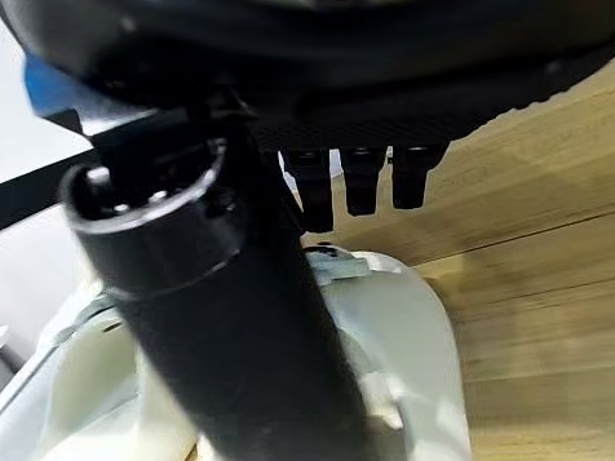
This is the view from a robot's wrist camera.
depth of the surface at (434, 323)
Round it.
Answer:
14cm
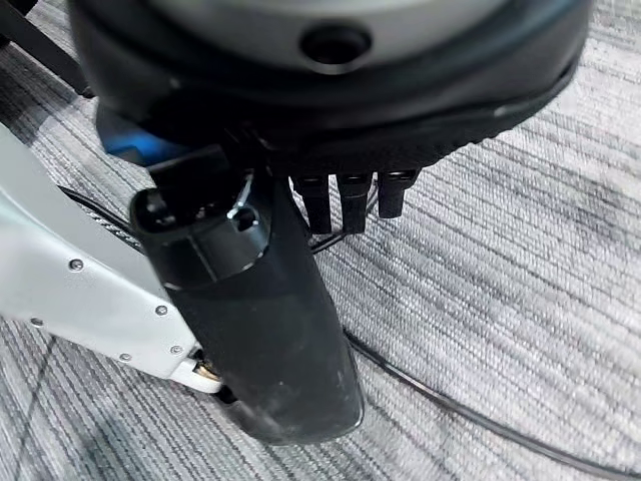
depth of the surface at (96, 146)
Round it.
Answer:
32cm
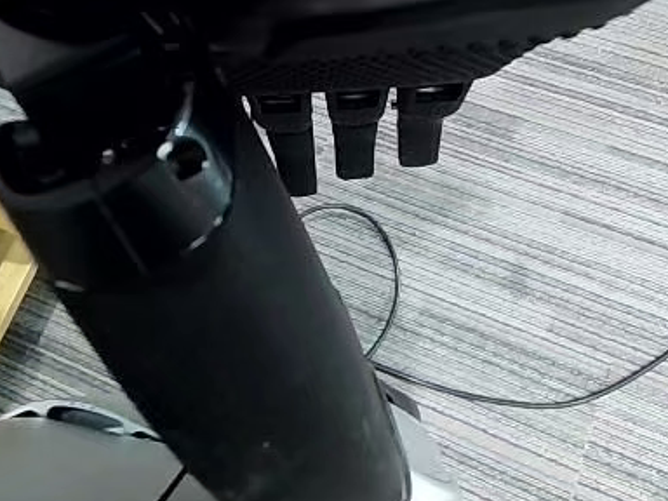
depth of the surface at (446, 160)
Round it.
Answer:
62cm
